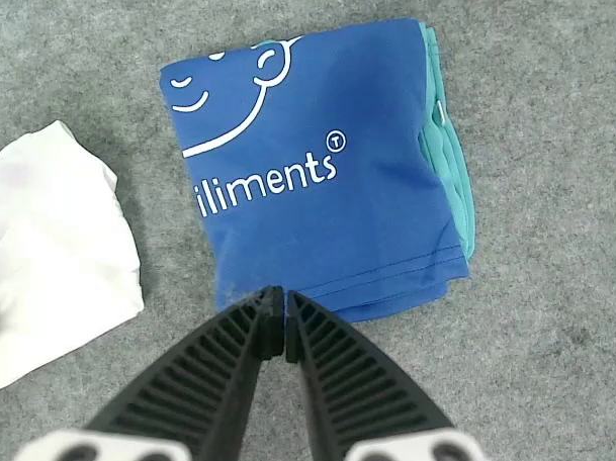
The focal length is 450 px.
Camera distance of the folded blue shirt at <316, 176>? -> 26.5 cm
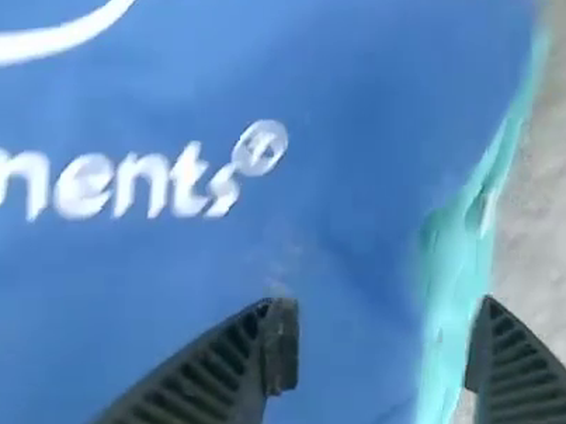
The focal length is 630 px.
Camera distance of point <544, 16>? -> 20.6 cm
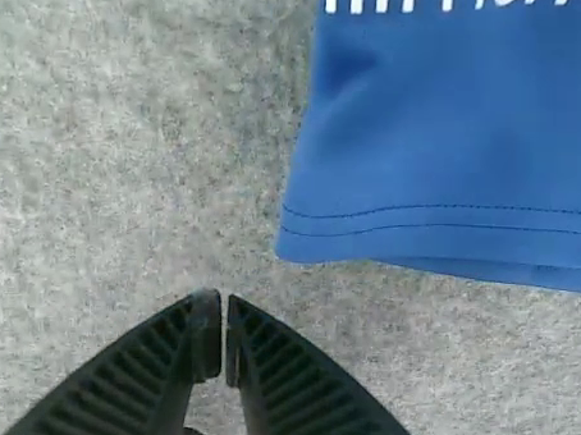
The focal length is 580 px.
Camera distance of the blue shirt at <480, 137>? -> 16.3 cm
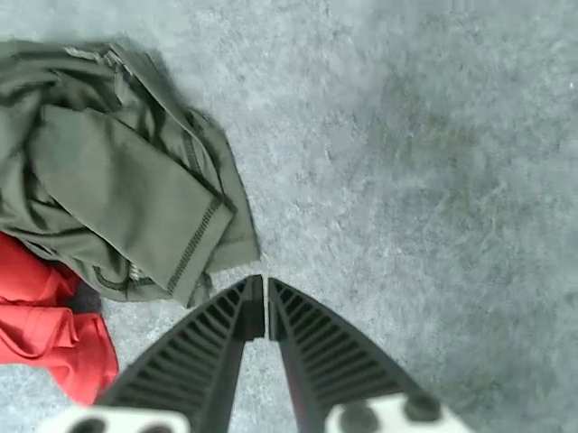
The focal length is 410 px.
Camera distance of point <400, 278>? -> 26.4 cm
